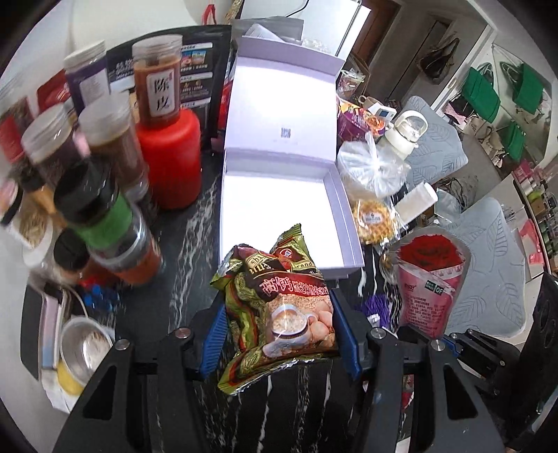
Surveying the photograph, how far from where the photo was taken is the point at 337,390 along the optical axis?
27.3cm

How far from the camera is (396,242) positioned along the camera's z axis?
5.91 inches

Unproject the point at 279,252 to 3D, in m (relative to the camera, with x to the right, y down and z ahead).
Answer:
(0.001, 0.009, 0.126)

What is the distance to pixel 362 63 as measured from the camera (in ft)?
2.78

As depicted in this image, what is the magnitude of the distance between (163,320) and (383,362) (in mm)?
298

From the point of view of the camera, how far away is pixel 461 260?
0.11m

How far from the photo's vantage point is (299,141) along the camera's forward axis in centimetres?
38.4

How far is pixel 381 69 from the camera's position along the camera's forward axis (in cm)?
226.2

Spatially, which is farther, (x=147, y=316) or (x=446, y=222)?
(x=446, y=222)

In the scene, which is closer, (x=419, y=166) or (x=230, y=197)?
(x=230, y=197)

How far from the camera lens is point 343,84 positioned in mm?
630

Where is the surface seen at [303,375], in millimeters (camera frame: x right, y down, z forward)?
(39, 212, 275)

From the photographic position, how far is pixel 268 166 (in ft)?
1.32

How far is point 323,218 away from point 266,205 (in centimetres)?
11.3

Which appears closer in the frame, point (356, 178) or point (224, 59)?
point (224, 59)

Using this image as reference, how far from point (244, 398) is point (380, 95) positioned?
3.55 meters

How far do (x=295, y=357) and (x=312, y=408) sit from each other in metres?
0.28

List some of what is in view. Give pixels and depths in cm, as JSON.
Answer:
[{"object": "oat packet", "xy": [279, 296], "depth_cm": 8.6}, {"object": "jars", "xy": [115, 146], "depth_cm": 15.3}, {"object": "red bottle", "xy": [171, 160], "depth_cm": 24.6}, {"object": "dark table", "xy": [195, 223], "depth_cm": 34.3}]
